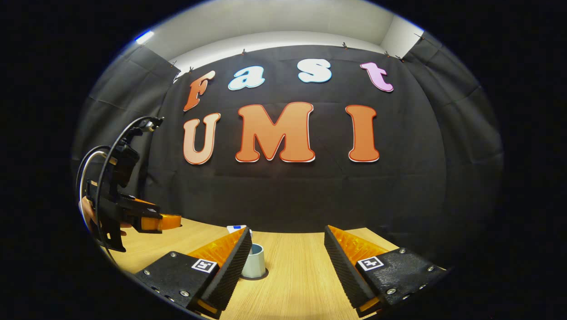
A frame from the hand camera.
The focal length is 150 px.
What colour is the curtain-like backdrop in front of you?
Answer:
Black
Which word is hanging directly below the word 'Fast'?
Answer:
The word 'UMI' is directly below 'Fast'.
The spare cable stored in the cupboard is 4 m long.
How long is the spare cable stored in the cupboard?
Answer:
The spare cable in the cupboard is 4 m long.
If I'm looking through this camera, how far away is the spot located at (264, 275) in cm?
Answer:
25.2 cm.
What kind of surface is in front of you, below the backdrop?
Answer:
A light wooden tabletop
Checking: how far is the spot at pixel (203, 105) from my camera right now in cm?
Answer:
74.9 cm.
